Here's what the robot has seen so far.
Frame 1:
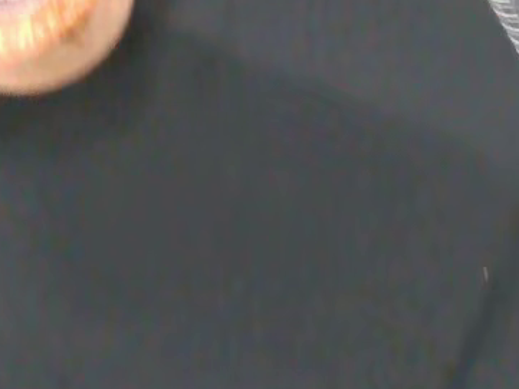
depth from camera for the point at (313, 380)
About 29.1 centimetres.
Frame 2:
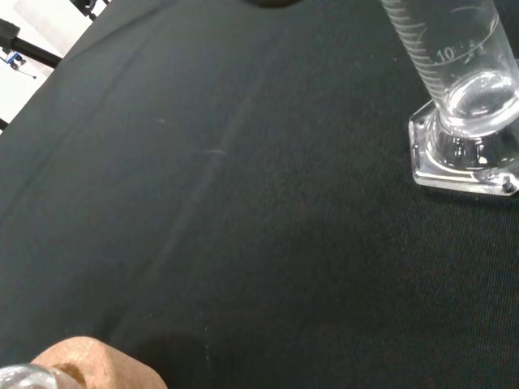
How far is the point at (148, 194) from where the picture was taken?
About 30.2 centimetres.
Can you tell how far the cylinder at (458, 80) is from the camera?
About 15.7 centimetres.
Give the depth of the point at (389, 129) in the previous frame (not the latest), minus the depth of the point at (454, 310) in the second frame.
16.6 centimetres.
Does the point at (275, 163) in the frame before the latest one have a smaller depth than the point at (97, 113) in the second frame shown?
Yes.
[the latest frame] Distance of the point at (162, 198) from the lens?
About 28.8 centimetres.
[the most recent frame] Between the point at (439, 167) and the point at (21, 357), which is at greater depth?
The point at (21, 357).
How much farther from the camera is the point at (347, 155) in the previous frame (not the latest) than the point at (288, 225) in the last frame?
10.0 centimetres.
